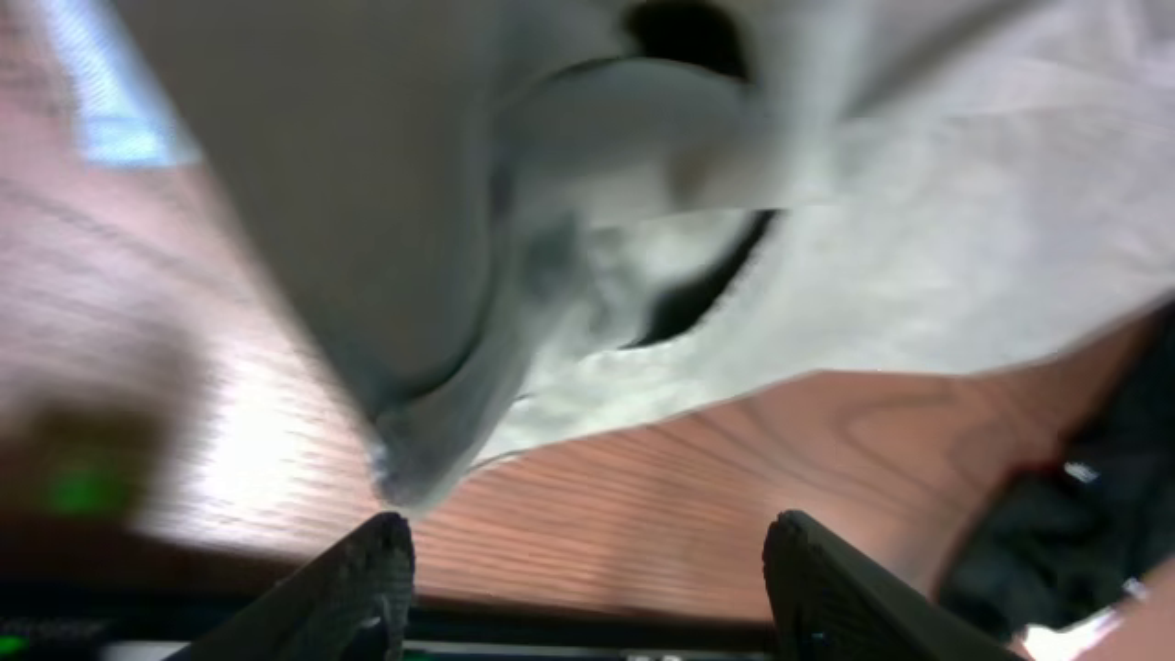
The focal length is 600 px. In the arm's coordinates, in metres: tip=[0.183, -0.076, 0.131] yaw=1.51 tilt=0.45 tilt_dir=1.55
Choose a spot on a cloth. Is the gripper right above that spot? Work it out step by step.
Cloth: pixel (474, 164)
Where the gripper would land: (425, 289)
Gap right in the image ≈ 0.023 m
Gap up in the image ≈ 0.036 m
Image right, in the arm's axes = (cos(yaw), sin(yaw)) = (cos(1.51), sin(1.51)) = (0.061, 0.998)
Image up, in the arm's axes = (-sin(yaw), cos(yaw)) = (-0.998, 0.061)
Move = gap right × image right + gap up × image up = 0.023 × (0.061, 0.998) + 0.036 × (-0.998, 0.061) = (-0.035, 0.025) m
Goal = tip + move = (0.183, -0.076) + (-0.035, 0.025) = (0.148, -0.051) m
Length of the move = √((-0.035)² + 0.025²) = 0.043 m
Lined up (within 0.02 m)? 0.043 ≥ 0.02, so no
